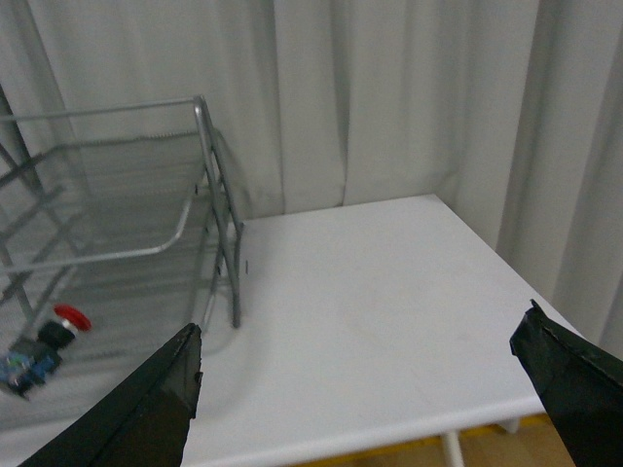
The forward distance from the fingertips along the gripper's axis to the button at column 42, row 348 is 16.8 centimetres.
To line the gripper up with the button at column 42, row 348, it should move 24.7 centimetres left and 18.5 centimetres down.
